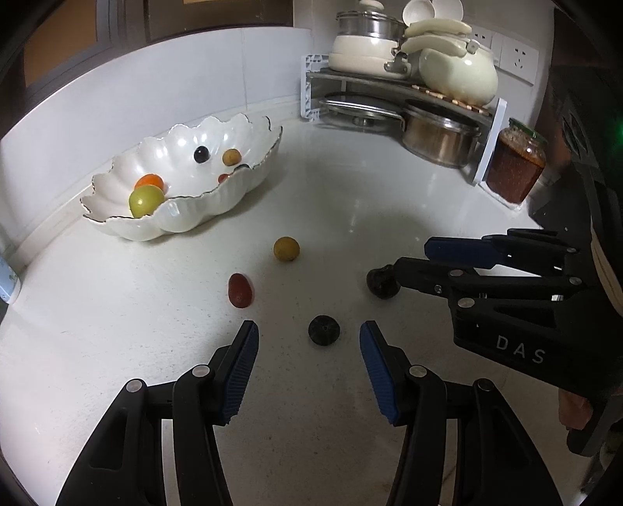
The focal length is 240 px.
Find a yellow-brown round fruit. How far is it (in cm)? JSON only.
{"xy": [286, 248], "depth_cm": 21.0}
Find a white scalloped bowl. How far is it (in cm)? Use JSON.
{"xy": [174, 148], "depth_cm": 33.2}
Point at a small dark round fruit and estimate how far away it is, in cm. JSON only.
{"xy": [323, 331], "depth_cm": 16.4}
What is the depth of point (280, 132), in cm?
26.1
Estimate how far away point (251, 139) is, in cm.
31.9
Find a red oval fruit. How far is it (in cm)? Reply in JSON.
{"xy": [238, 289], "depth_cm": 18.4}
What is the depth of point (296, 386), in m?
0.149
